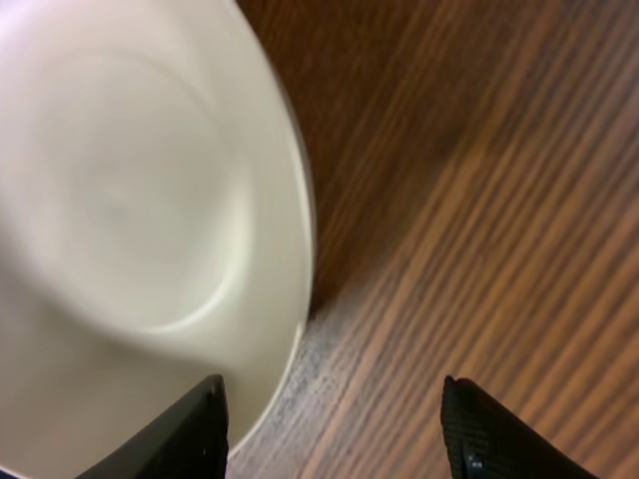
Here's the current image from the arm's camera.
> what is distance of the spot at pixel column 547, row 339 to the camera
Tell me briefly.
Its depth is about 14 cm.
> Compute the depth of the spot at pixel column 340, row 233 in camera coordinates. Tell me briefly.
Depth: 16 cm.
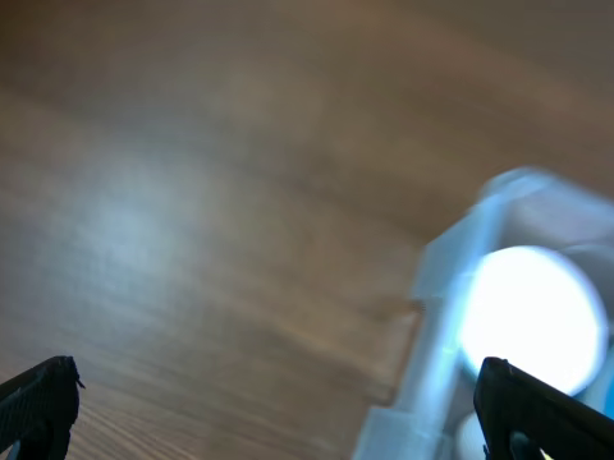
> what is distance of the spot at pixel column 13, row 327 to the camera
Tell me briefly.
Its depth is about 34 cm.
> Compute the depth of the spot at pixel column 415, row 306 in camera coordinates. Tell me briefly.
Depth: 40 cm.
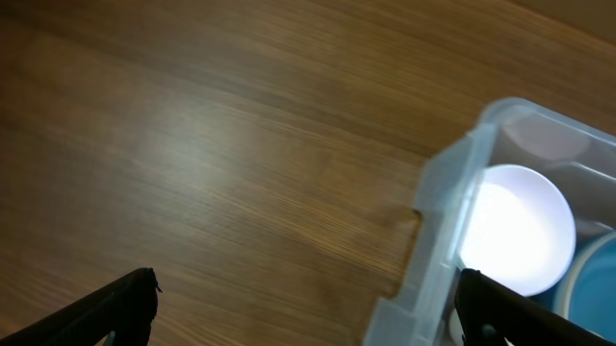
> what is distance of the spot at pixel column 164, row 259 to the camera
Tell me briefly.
Its depth is about 33 cm.
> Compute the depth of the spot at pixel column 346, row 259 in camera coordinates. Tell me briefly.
Depth: 34 cm.
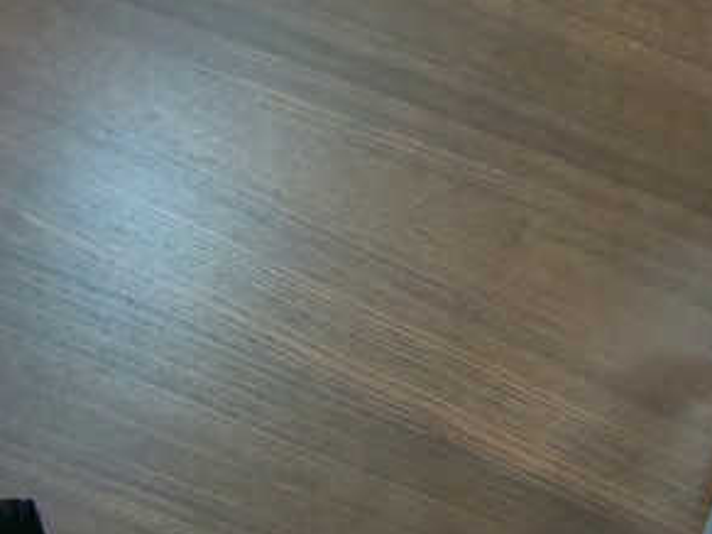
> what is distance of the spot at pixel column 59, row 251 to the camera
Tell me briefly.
Its depth is about 35 cm.
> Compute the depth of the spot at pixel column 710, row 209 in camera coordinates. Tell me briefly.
Depth: 35 cm.
